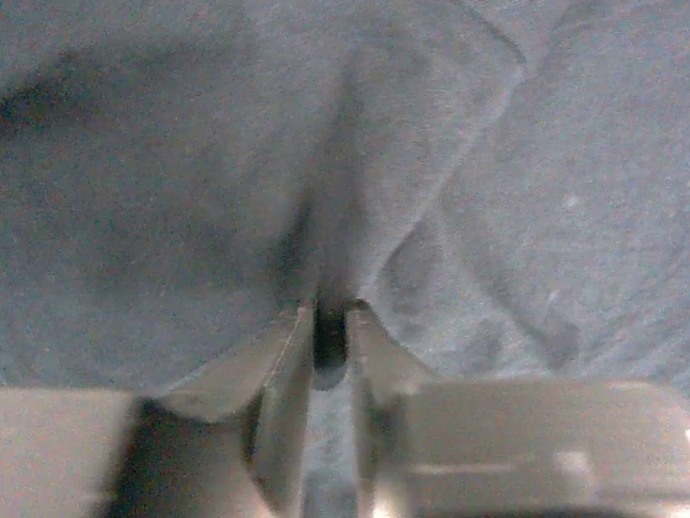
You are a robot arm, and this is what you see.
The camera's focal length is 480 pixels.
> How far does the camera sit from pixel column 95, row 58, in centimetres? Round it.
about 11 centimetres
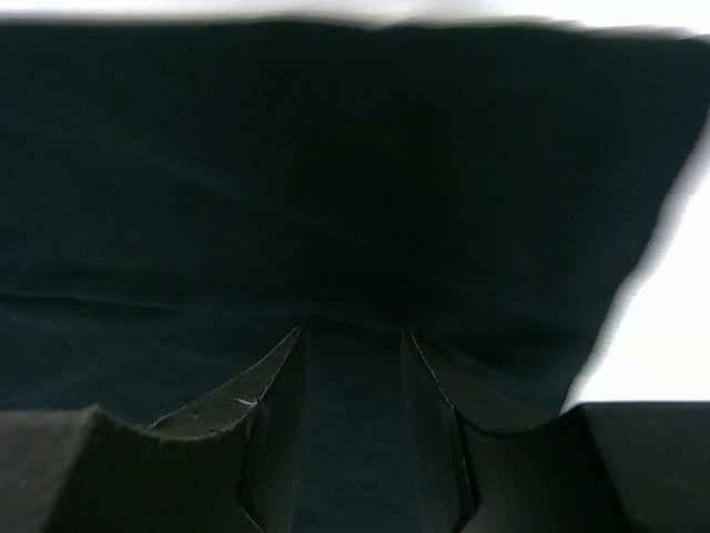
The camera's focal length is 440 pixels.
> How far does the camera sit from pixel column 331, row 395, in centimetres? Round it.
about 19 centimetres
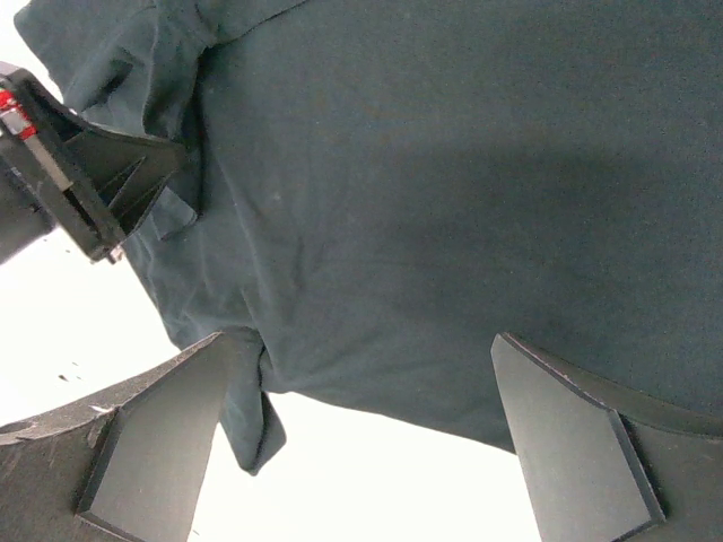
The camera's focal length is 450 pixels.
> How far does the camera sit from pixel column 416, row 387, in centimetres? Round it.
about 28 centimetres
